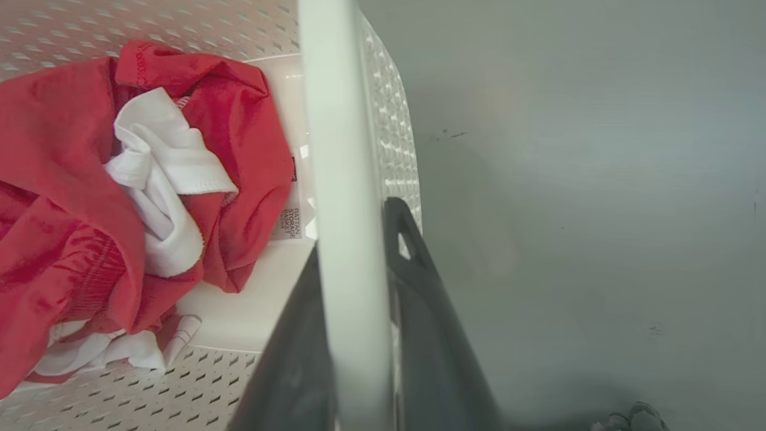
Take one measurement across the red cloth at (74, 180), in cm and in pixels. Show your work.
Physical size ≈ 14.3 cm
Edge pixels: (26, 75), (142, 329)
Size in the image = √((142 - 26)² + (329 - 75)²) = 279 px
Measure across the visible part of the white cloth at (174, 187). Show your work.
Physical size ≈ 8.8 cm
Edge pixels: (139, 96), (200, 254)
Size in the image = √((200 - 139)² + (254 - 96)²) = 169 px
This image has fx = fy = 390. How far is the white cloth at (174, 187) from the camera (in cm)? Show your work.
Depth = focal length · physical size / size in the image = 390 · 8.8 / 169 = 20.3 cm
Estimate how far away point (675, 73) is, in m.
0.30
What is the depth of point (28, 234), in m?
0.17
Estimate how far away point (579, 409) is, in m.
0.32
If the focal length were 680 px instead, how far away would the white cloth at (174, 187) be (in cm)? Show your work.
Depth = focal length · physical size / size in the image = 680 · 8.8 / 169 = 35.4 cm
